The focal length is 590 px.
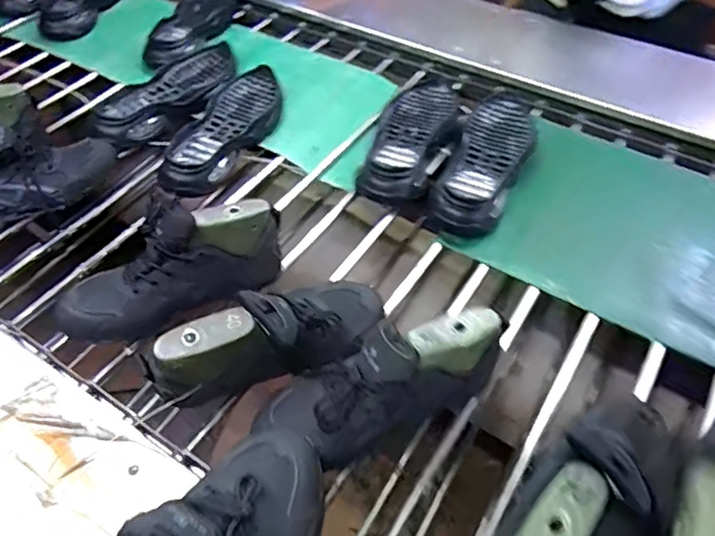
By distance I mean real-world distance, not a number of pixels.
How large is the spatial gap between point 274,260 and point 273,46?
0.647 m

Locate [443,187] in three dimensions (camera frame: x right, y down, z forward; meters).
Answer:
(0.121, -0.119, 0.878)

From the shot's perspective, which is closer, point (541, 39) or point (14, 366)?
point (14, 366)

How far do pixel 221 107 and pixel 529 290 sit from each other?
22.54 inches

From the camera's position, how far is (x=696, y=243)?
2.922 feet

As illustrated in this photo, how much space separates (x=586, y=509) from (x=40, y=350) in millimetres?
586

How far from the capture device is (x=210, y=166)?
0.884 m

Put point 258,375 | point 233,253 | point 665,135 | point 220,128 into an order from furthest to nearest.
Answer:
point 665,135 > point 220,128 > point 233,253 > point 258,375

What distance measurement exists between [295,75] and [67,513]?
0.867m

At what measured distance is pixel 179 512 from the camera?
1.297 feet

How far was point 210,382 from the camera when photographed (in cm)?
59.0

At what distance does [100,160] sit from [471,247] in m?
0.564

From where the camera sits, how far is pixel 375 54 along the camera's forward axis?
1197 millimetres

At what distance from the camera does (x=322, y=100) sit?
3.592ft

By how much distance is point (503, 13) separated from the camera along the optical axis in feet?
4.303

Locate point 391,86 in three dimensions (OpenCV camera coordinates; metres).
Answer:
(0.060, -0.349, 1.140)

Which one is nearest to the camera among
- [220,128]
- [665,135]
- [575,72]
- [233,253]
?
[233,253]

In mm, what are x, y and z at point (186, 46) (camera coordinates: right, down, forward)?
(-340, -436, 1123)

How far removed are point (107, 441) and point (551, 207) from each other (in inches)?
26.83

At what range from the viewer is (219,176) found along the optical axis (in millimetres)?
892

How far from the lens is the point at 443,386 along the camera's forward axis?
2.044 ft

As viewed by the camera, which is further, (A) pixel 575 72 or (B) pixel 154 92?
(A) pixel 575 72

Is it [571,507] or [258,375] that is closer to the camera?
[571,507]
